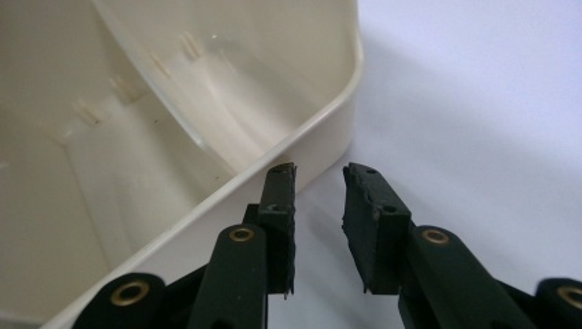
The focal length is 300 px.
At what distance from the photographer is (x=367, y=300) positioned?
0.395ft

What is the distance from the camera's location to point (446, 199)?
130 millimetres

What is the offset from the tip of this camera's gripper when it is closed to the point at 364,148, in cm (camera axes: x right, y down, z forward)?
(2.8, -1.4, 3.7)

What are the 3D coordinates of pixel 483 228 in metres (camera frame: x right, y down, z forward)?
(0.080, 0.026, 0.122)

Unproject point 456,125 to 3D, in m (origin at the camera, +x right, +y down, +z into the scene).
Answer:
(0.081, -0.019, 0.145)

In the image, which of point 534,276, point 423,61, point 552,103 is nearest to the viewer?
point 534,276

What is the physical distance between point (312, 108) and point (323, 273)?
90 millimetres

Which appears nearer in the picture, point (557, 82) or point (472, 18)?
point (557, 82)

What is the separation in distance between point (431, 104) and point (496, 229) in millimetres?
67

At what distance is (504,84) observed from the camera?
5.86 inches

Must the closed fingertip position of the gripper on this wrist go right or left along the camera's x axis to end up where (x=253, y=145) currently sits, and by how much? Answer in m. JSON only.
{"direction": "left", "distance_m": 0.030}

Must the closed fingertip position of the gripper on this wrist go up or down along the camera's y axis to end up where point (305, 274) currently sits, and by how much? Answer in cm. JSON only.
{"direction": "down", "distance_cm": 4.2}

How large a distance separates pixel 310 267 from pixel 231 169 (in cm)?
7.1

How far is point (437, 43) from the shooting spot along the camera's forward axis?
169 mm

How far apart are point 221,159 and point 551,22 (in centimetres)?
19.4

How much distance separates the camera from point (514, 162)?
0.131 meters

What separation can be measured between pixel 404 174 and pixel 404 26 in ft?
0.326

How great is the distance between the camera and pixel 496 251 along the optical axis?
11.7 centimetres

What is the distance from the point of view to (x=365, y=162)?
0.147 metres

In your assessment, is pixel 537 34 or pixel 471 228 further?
pixel 537 34

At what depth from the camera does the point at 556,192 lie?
0.122 meters

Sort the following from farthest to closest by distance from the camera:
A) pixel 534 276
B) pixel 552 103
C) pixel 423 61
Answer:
pixel 423 61
pixel 552 103
pixel 534 276

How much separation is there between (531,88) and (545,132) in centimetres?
2.5

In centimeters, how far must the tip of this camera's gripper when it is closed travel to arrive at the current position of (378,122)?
6.3

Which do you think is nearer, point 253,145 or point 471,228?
point 471,228

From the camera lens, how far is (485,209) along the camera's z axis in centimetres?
12.5

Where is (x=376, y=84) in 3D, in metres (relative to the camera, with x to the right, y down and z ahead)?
(0.048, -0.045, 0.166)
